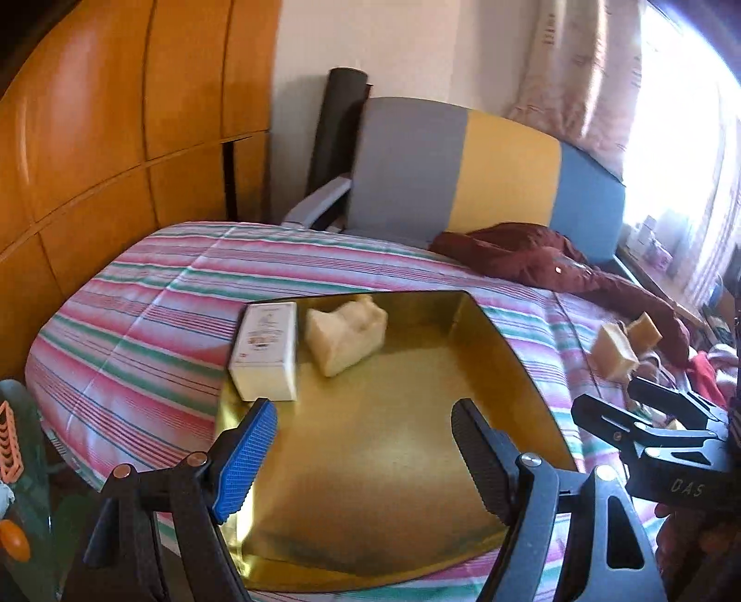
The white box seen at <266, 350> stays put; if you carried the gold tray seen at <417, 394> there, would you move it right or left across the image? Left.
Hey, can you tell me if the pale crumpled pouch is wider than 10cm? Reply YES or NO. NO.
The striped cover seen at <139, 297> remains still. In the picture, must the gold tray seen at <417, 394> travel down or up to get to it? Up.
